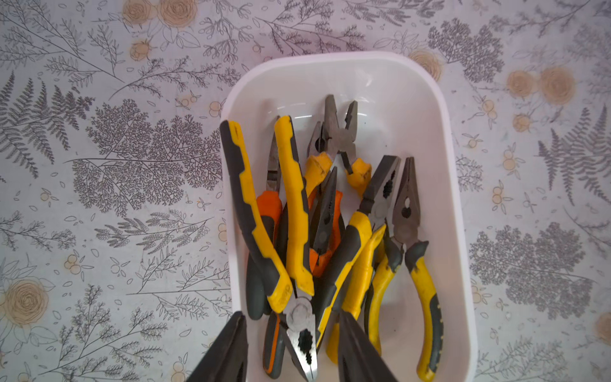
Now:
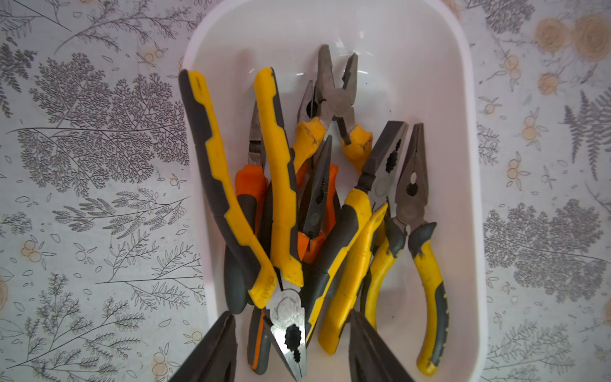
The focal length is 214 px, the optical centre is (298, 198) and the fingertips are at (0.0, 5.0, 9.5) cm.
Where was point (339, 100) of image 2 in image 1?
[342, 138]
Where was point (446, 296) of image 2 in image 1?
[440, 306]
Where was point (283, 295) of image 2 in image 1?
[297, 302]
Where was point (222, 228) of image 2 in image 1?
[249, 243]
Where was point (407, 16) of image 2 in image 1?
[396, 76]
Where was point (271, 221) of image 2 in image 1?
[287, 238]
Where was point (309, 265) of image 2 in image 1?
[318, 279]
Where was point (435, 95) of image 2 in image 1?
[422, 135]
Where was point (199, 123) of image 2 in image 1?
[234, 159]
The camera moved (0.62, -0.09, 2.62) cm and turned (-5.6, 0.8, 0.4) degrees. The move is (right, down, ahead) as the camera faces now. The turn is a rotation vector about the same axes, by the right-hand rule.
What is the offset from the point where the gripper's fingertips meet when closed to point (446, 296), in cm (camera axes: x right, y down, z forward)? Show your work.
In image 1: (440, 306)
Lens distortion: small
Without the rotation = (440, 306) rotated by (5.6, -0.8, -0.4) degrees = (431, 279)
Parallax in y = 279 - 296 = -17 px
Pixels from centre = 279 - 198 = 81 px
Depth = (focal length · move down - pixels from centre · move ahead) / parallax = (214 · (-0.09) - 81 · 2.62) / (-17) = (-19.26 - 212.22) / (-17) = -231.48 / (-17) = 13.6 cm
Right of the camera ≈ 9.5 cm
Down from the camera ≈ 5.8 cm
From the fingertips = (right, down, depth) - fingertips = (9.5, 5.8, 13.6) - (0.0, 5.0, 9.5) = (9.5, 0.8, 4.1) cm
Between the fingers? no
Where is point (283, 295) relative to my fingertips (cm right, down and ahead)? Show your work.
In image 1: (297, 302)
Lens distortion: small
Without the rotation = (297, 302) rotated by (5.6, -0.8, -0.4) degrees = (295, 277)
Parallax in y = 277 - 295 = -18 px
Pixels from centre = 277 - 198 = 79 px
Depth = (focal length · move down - pixels from centre · move ahead) / parallax = (214 · (-0.09) - 79 · 2.62) / (-18) = (-19.26 - 206.98) / (-18) = -226.24 / (-18) = 12.6 cm
Right of the camera ≈ -0.9 cm
Down from the camera ≈ 5.4 cm
From the fingertips = (right, down, depth) - fingertips = (-0.9, 5.4, 12.6) - (0.0, 5.0, 9.5) = (-0.9, 0.4, 3.1) cm
Between the fingers? no
